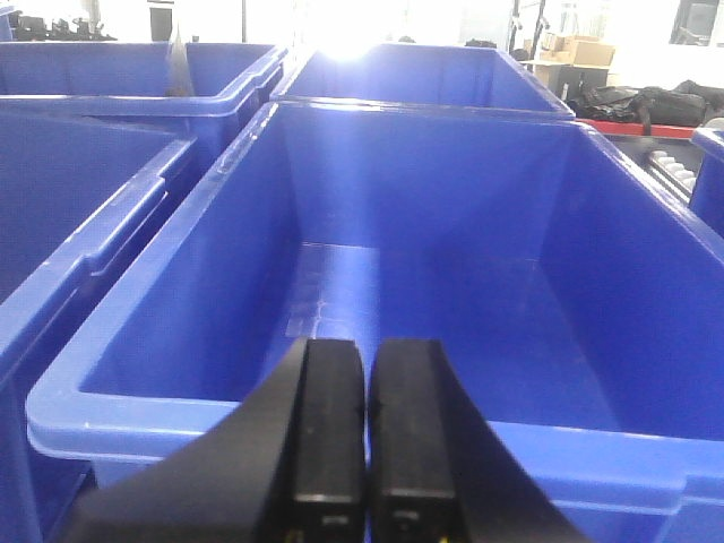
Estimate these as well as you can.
what is distance between pixel x=380, y=299 and pixel x=294, y=415
Answer in m. Answer: 0.472 m
Which of pixel x=294, y=415 or pixel x=309, y=281 is the shorter distance from the camera? Answer: Pixel x=294, y=415
What's the 3D distance pixel x=567, y=266 to pixel x=603, y=394 in m? Answer: 0.149 m
